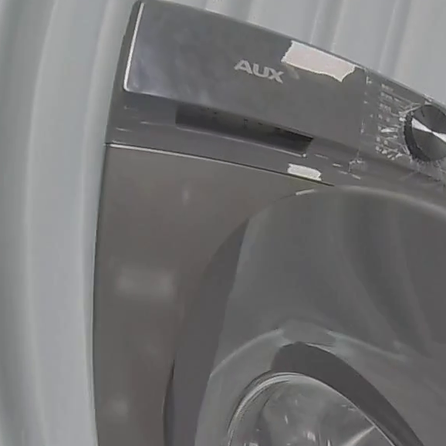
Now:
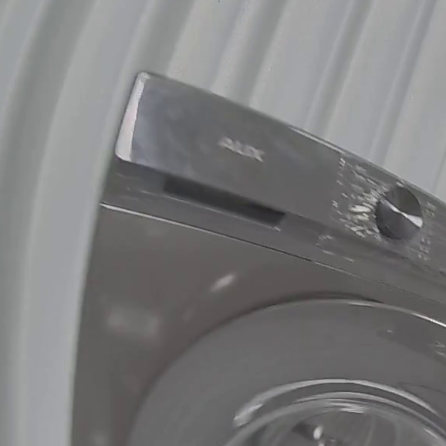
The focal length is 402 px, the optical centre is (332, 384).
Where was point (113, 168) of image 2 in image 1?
[118, 105]
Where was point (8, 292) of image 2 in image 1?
[8, 264]
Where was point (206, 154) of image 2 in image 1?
[220, 78]
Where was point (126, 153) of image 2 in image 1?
[133, 85]
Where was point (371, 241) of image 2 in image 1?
[403, 164]
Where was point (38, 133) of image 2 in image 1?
[20, 95]
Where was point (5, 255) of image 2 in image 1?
[0, 226]
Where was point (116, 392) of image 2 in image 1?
[143, 350]
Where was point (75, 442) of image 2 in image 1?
[104, 409]
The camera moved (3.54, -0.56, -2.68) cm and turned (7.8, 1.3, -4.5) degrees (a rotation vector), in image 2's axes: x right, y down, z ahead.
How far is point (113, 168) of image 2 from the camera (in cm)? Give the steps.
In image 1: (118, 105)
Lens distortion: too large to triangulate
Depth ≈ 29.5 cm
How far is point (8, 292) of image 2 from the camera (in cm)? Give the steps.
In image 1: (8, 264)
Lens distortion: too large to triangulate
Depth ≈ 68.8 cm
